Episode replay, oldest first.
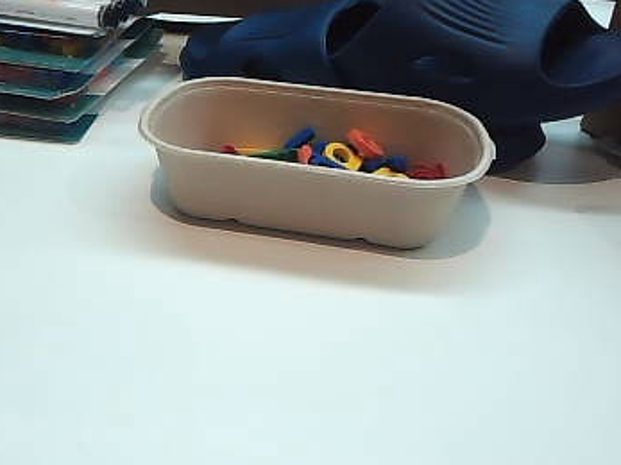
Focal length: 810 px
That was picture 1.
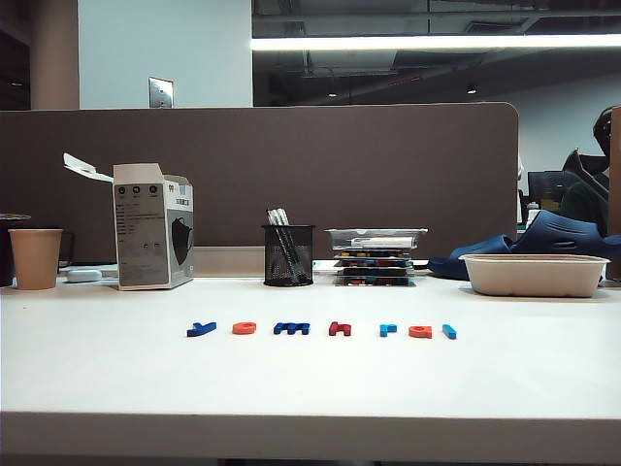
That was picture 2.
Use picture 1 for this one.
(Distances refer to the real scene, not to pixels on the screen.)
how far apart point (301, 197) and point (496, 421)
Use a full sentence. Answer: Point (496, 421) lies at a distance from point (301, 197) of about 5.8 inches.
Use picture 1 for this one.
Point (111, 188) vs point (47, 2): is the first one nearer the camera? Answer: Yep
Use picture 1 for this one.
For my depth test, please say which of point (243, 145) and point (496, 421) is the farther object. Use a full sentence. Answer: Of point (243, 145) and point (496, 421), the one farther from the camera is point (243, 145).
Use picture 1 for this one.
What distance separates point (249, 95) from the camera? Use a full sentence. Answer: From where the picture was taken, point (249, 95) is about 19.8 inches away.
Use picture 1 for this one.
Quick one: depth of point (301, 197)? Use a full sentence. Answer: The camera is separated from point (301, 197) by 16.5 inches.
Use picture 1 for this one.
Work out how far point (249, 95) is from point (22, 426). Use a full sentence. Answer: Taking depth into account, point (249, 95) and point (22, 426) are 10.3 inches apart.
